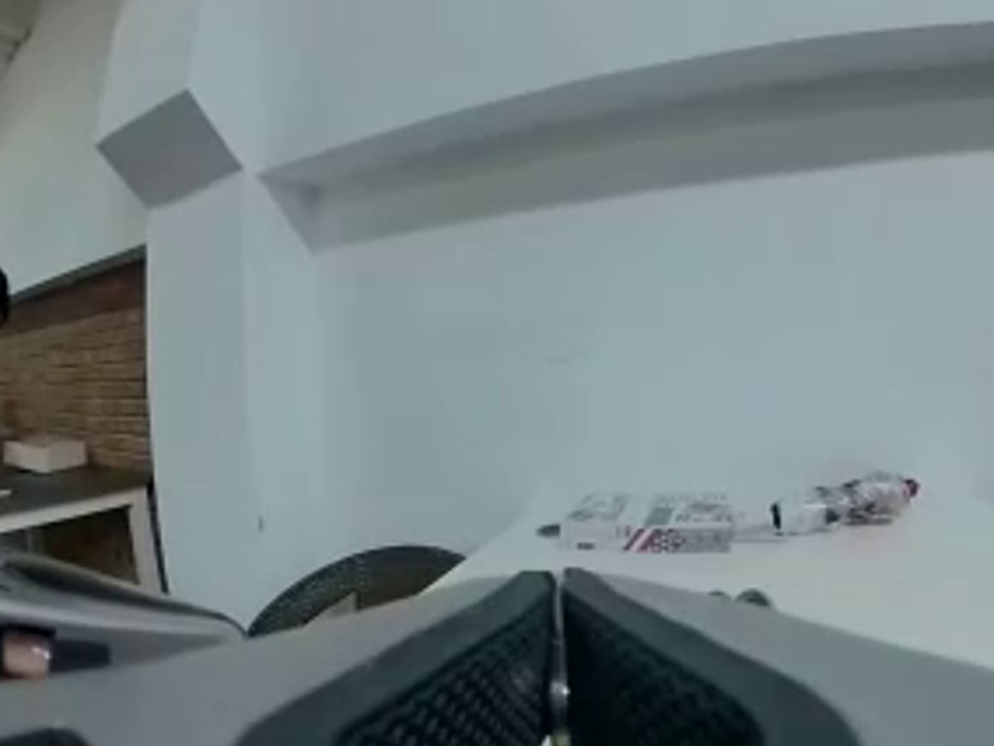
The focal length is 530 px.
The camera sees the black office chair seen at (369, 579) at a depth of 98.3 cm.
